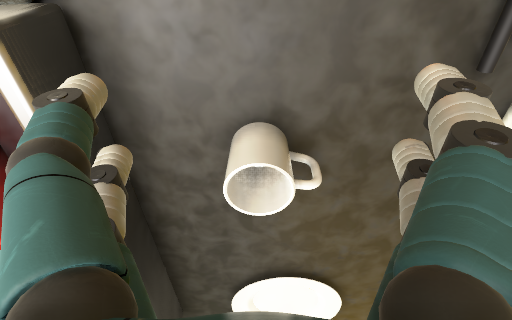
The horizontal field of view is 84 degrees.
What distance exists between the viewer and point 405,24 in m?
0.295

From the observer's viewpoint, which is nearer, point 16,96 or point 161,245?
point 16,96

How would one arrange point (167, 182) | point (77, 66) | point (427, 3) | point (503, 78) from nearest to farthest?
point (427, 3) < point (77, 66) < point (503, 78) < point (167, 182)

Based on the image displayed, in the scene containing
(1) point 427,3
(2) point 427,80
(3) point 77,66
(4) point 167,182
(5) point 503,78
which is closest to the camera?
(2) point 427,80

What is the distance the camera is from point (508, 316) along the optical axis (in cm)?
3.9

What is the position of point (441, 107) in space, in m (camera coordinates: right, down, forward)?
(0.060, -0.017, 0.092)

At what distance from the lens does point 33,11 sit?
0.254m

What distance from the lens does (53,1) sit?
0.938 feet

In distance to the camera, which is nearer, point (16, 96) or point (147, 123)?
point (16, 96)

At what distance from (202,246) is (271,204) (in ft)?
0.796

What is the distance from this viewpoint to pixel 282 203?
33.6 cm

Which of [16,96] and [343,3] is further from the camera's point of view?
[343,3]

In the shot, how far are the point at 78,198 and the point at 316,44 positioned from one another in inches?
11.76

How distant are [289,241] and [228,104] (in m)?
0.288

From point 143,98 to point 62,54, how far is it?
9.0 centimetres

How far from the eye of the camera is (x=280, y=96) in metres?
0.346

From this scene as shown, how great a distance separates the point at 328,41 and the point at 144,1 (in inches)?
7.55

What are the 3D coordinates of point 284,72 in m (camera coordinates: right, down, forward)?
(0.033, -0.100, 0.327)

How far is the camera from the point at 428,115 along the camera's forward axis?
10.1cm

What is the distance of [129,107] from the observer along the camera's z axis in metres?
0.357

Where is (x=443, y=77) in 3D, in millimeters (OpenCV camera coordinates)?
(69, -30, 106)

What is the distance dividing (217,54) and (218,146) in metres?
0.124

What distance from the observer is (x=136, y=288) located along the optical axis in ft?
0.279
